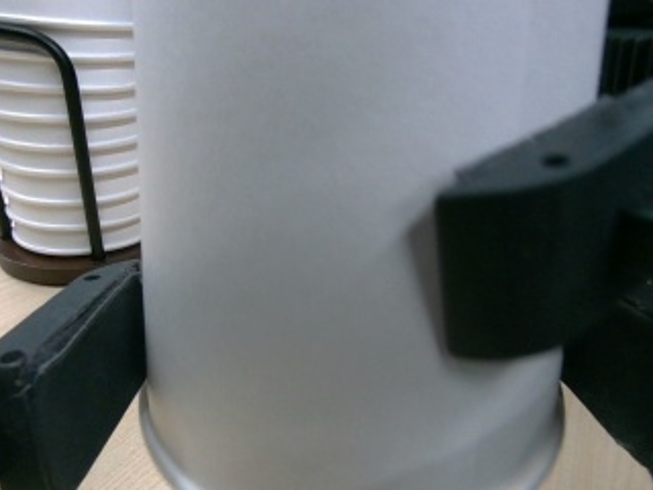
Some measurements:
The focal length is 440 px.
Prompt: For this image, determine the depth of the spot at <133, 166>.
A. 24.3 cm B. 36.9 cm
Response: A. 24.3 cm

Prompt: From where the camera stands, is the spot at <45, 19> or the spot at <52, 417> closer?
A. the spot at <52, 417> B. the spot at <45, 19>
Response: A. the spot at <52, 417>

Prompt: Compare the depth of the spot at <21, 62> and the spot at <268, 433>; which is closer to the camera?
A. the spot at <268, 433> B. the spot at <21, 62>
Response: A. the spot at <268, 433>

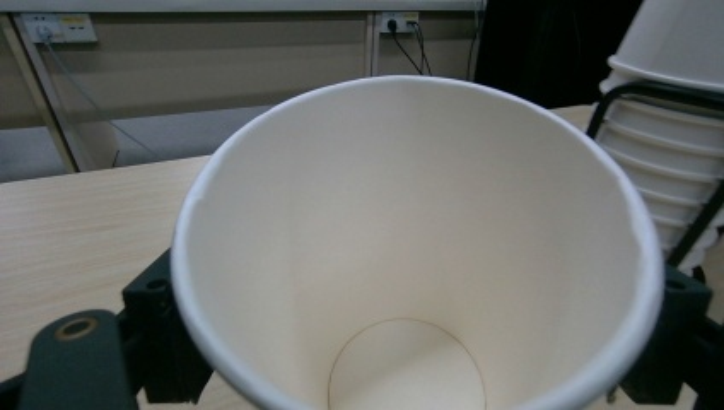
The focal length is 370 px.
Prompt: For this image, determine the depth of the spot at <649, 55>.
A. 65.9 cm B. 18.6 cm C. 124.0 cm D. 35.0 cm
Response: B. 18.6 cm

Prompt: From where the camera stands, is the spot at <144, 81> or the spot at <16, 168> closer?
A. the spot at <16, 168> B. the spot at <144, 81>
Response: B. the spot at <144, 81>

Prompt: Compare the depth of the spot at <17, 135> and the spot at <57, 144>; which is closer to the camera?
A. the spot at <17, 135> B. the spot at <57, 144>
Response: B. the spot at <57, 144>

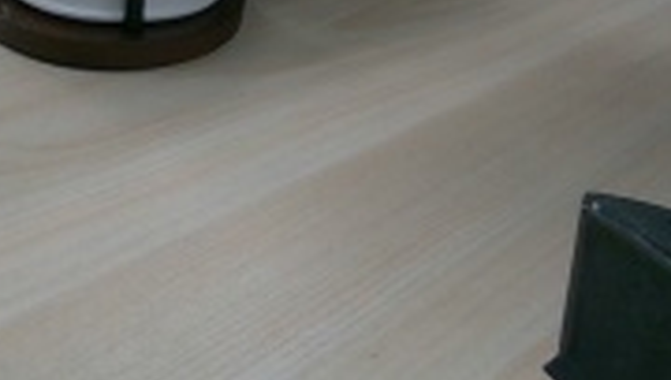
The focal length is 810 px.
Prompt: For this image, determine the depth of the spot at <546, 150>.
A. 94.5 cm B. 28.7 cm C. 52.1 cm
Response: B. 28.7 cm

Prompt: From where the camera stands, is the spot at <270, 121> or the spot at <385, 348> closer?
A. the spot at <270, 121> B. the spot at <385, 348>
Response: B. the spot at <385, 348>

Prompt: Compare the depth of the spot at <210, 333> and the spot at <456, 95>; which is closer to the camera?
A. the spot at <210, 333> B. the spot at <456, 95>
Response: A. the spot at <210, 333>

